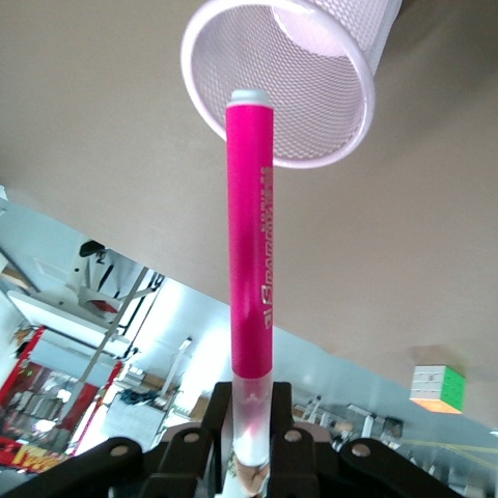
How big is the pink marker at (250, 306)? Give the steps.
True size ≈ 12.7 cm
Opposite edges: (250, 89), (250, 465)
Size in pixels = 465 - 89 = 376 px
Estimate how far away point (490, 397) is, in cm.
74.2
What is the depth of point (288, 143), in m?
0.218
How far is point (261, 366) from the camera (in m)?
0.135
